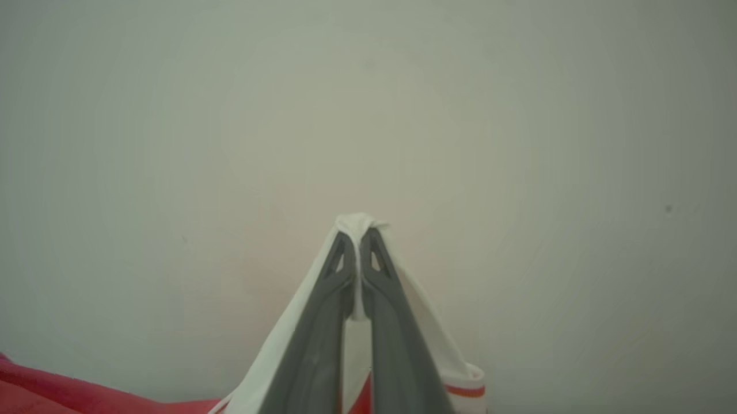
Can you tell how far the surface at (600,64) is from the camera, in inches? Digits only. 11.4
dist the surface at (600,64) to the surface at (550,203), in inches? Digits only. 6.1
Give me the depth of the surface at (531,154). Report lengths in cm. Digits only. 31.8
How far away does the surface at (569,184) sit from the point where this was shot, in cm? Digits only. 31.4
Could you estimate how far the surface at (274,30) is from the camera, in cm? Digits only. 33.6
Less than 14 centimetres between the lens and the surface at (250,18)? No
